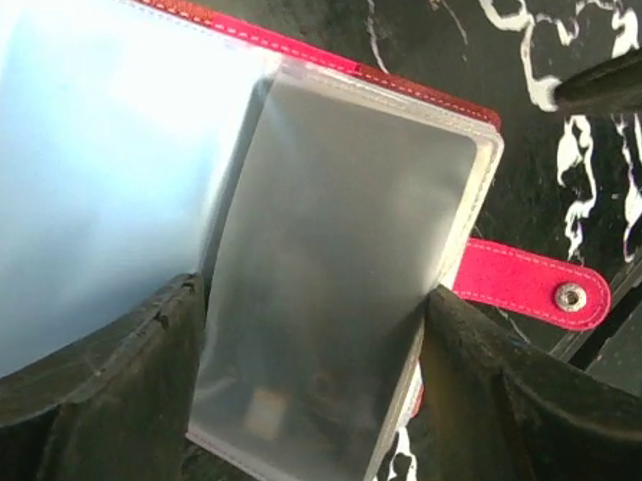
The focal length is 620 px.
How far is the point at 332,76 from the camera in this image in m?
0.14

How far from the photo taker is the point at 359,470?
0.460ft

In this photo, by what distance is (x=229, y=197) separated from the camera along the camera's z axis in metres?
0.14

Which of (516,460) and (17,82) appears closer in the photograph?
(516,460)

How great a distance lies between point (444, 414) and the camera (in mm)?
116

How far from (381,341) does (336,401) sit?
0.02 metres

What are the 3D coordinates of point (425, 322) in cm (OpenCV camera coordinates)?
(2.2, 1.7, 13.4)

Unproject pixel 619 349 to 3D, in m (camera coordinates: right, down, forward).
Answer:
(0.147, 0.054, 0.307)

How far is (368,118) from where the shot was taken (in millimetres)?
130

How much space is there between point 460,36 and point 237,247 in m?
0.10

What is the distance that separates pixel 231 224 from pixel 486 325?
0.06 meters

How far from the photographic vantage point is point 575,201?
0.24 meters

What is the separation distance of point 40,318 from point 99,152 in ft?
0.12

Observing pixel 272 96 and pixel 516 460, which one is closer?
pixel 516 460

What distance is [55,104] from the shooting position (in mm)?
118

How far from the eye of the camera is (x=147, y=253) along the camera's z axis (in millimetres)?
137

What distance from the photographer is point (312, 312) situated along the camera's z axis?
0.14 meters

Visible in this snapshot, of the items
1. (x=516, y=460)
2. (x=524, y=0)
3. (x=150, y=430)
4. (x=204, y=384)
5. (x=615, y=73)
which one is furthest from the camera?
(x=524, y=0)

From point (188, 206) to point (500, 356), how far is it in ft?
0.25

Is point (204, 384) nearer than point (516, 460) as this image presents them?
No

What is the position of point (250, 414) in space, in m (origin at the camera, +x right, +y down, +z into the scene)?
(-0.016, 0.041, 0.147)

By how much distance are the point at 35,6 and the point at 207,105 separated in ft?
0.12

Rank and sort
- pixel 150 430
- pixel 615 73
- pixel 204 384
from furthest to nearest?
pixel 204 384 → pixel 615 73 → pixel 150 430
